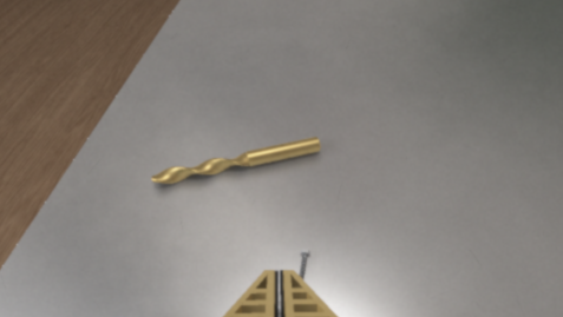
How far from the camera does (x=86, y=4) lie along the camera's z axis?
211.6cm

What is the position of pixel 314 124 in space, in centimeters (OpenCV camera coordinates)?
(2.4, -2.5, 27.1)

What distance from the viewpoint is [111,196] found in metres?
0.234

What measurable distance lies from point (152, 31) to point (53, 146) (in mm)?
825

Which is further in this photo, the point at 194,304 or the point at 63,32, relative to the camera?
the point at 63,32

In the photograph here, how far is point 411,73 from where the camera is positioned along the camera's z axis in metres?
0.307

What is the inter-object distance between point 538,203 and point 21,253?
304 millimetres

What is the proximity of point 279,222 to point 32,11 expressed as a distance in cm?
249.1

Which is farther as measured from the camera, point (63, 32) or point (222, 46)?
point (63, 32)

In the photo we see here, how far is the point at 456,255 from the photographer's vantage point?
20.1cm

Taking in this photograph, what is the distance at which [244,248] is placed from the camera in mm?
207

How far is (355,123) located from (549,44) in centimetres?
20.4

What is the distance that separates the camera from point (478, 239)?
8.13 inches

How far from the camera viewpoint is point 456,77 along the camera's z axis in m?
0.302

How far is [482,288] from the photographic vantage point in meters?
0.189

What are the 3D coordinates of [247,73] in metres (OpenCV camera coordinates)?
(-0.029, -0.072, 0.314)

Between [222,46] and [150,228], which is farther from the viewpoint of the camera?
[222,46]
